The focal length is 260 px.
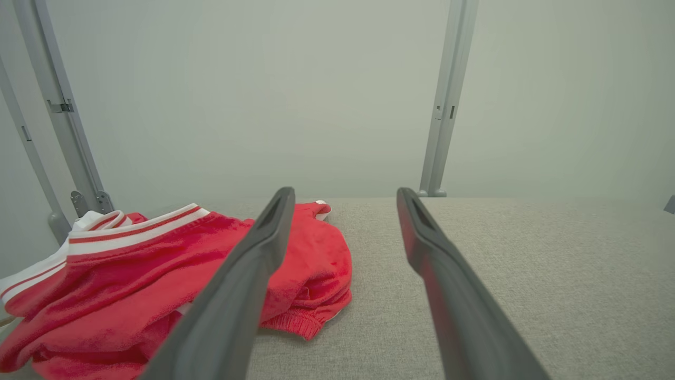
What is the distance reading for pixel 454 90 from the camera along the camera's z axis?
709 millimetres

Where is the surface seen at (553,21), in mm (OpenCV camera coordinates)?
(571, -420, 647)

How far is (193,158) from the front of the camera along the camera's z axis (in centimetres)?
74.0

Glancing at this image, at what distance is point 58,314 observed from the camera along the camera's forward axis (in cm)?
17.5

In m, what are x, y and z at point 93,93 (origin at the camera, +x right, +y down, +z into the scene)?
(-0.641, -0.232, 0.651)

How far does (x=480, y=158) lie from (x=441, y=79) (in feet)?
0.932

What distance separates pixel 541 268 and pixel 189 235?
40.3cm

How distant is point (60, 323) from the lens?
175 mm

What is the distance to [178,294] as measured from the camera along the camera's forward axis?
186 mm

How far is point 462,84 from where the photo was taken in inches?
27.69

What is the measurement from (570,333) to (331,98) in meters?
0.636

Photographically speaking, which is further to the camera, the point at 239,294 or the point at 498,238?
the point at 498,238

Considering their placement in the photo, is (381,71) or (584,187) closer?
(381,71)

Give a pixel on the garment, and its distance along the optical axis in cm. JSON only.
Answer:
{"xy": [158, 275], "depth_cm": 20.3}

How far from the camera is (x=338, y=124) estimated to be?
0.724 meters

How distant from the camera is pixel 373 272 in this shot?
303 millimetres

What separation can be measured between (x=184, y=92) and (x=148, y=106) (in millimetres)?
110

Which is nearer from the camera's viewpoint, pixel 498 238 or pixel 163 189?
pixel 498 238
